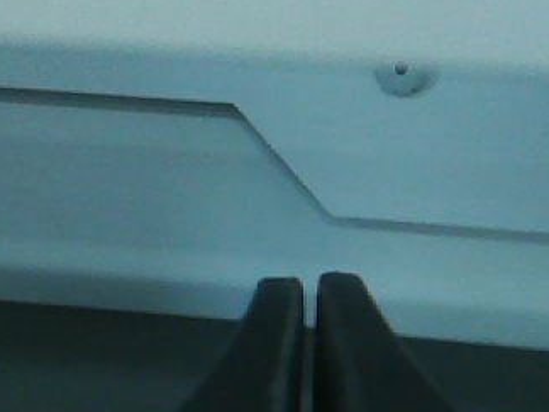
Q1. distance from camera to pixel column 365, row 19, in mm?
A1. 199 millimeters

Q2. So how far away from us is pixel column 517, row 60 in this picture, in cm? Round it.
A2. 20 centimeters

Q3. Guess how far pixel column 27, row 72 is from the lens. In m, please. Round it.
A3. 0.88 meters

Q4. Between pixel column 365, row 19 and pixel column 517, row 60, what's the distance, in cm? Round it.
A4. 4 centimeters

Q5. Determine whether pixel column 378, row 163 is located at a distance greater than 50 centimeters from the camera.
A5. yes

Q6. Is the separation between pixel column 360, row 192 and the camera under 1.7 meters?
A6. yes

